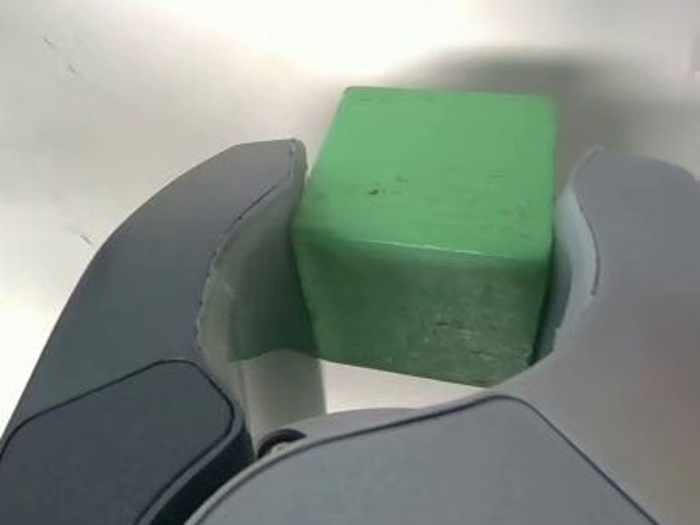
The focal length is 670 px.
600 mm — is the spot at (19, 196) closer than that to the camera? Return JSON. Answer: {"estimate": true}
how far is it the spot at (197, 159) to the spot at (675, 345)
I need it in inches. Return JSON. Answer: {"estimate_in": 7.4}
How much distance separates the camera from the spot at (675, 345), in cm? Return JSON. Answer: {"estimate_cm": 6.9}
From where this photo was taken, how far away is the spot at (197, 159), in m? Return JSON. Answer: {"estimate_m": 0.231}
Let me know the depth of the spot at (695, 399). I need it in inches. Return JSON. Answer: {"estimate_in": 2.5}
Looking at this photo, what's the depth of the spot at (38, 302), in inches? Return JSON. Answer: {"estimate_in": 12.2}
